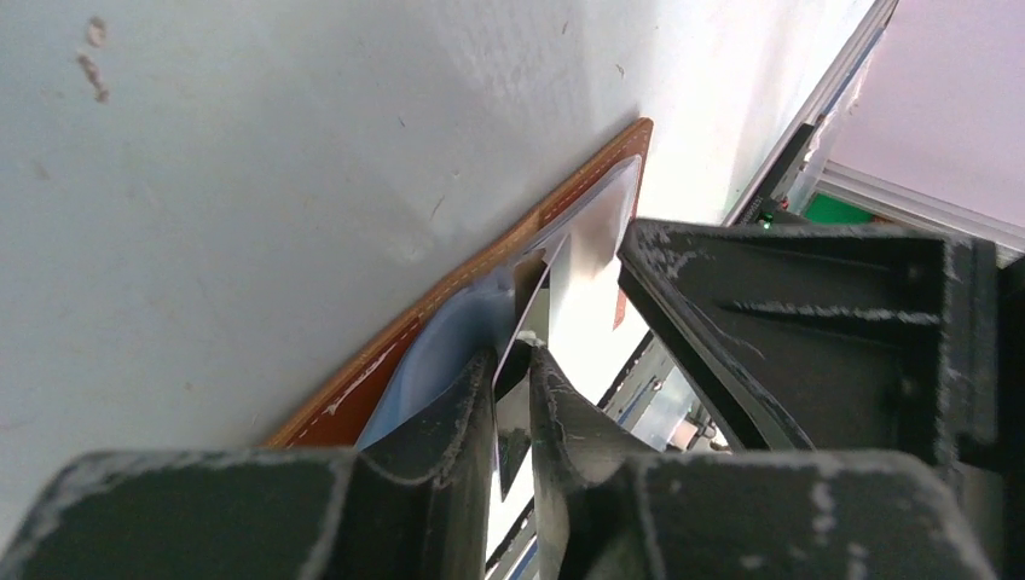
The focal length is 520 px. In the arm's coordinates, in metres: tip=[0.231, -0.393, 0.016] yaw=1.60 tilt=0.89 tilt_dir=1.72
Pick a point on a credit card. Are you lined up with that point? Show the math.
Credit card: at (533, 294)
Going straight down, the gripper lands at: (486, 338)
Error right in the image: about 0.012 m
Error up in the image: about 0.013 m
Image right, in the arm's axes = (cos(yaw), sin(yaw)) = (cos(1.60), sin(1.60)) = (-0.029, 1.000)
Image up, in the arm's axes = (-sin(yaw), cos(yaw)) = (-1.000, -0.029)
Move = error right * image right + error up * image up = 0.012 * (-0.029, 1.000) + 0.013 * (-1.000, -0.029) = (-0.013, 0.012) m
Goal = tip + move = (0.231, -0.393) + (-0.013, 0.012) = (0.218, -0.381) m
Distance to move = sqrt((-0.013)^2 + 0.012^2) = 0.018 m
Lined up (within 0.02 m)? 0.018 < 0.02, so yes
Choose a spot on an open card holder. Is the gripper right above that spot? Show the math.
Open card holder: at (352, 402)
Going straight down, the gripper lands at: (486, 338)
Error right in the image: about -0.045 m
Error up in the image: about 0.023 m (measured in the arm's xy plane; from this camera angle, the point appears below the landing spot)
Image right, in the arm's axes = (cos(yaw), sin(yaw)) = (cos(1.60), sin(1.60)) = (-0.029, 1.000)
Image up, in the arm's axes = (-sin(yaw), cos(yaw)) = (-1.000, -0.029)
Move = error right * image right + error up * image up = -0.045 * (-0.029, 1.000) + 0.023 * (-1.000, -0.029) = (-0.022, -0.046) m
Goal = tip + move = (0.231, -0.393) + (-0.022, -0.046) = (0.209, -0.439) m
Distance to move = sqrt((-0.022)^2 + (-0.046)^2) = 0.051 m
Lined up (within 0.02 m)? 0.051 >= 0.02, so no
